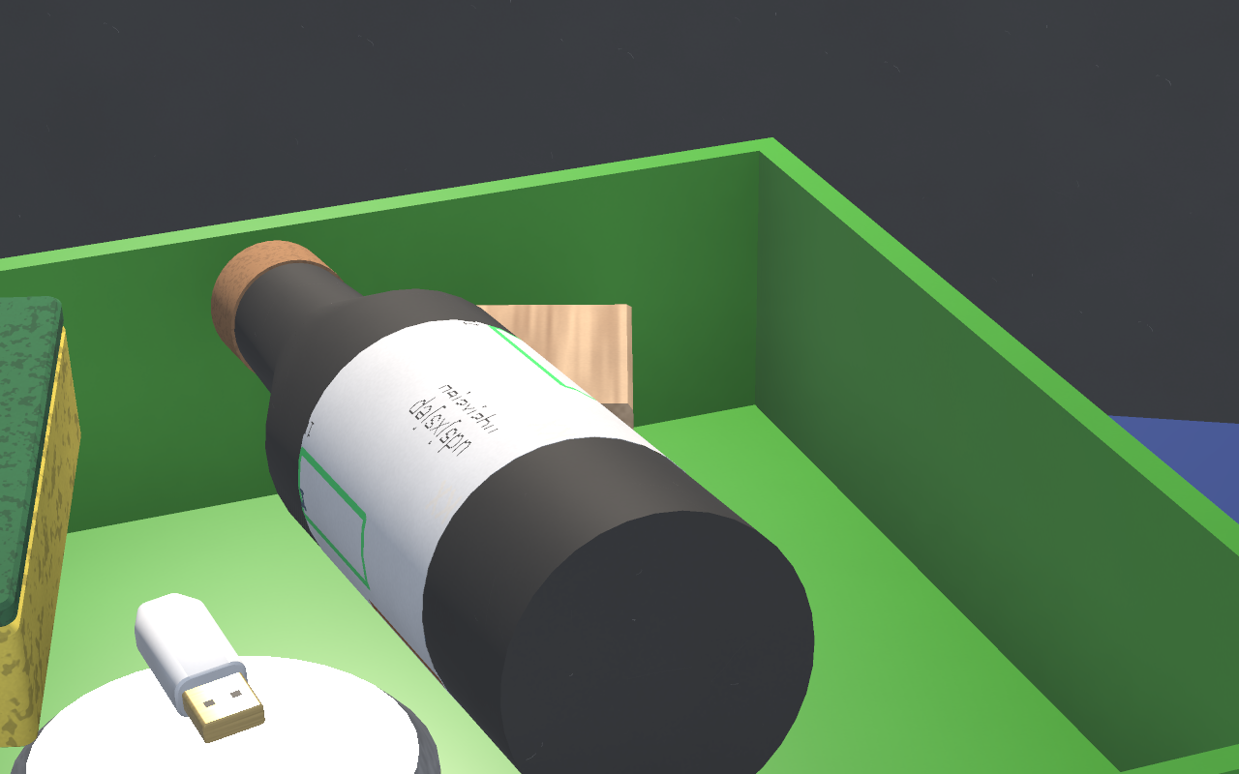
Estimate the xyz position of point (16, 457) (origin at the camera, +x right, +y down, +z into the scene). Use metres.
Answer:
(-0.122, 0.014, 0.662)

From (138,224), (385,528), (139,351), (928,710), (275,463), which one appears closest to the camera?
(385,528)

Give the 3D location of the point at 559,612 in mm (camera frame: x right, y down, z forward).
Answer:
(-10, 39, 560)

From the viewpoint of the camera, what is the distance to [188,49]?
1.12 m

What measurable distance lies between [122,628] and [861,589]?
17.3cm

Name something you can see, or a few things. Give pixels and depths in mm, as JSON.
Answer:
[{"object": "plug", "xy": [196, 667], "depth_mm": 653}]

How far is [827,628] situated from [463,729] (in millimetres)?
93

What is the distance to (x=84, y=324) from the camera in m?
0.78

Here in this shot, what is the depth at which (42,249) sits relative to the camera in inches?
45.59

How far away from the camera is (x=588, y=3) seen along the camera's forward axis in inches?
42.77

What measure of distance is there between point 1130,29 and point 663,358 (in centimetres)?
29.0

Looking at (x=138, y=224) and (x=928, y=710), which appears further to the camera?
(x=138, y=224)

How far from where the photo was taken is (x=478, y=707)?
1.889ft

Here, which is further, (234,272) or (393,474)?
(234,272)

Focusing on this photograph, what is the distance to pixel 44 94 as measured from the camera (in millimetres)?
1131

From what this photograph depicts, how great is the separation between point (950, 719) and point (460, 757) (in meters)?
0.11

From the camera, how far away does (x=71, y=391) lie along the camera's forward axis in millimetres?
714

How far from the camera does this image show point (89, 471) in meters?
0.79
